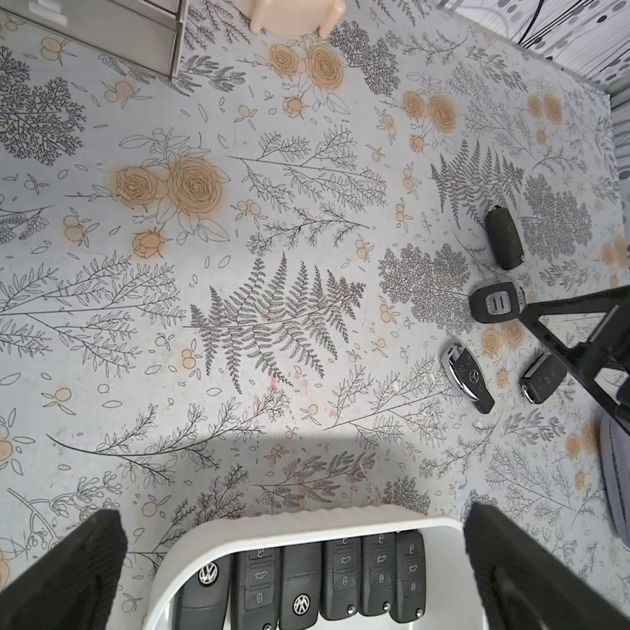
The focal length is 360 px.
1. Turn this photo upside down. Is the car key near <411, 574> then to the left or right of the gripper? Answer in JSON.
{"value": "left"}
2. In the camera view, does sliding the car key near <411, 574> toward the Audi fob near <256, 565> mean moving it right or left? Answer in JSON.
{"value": "left"}
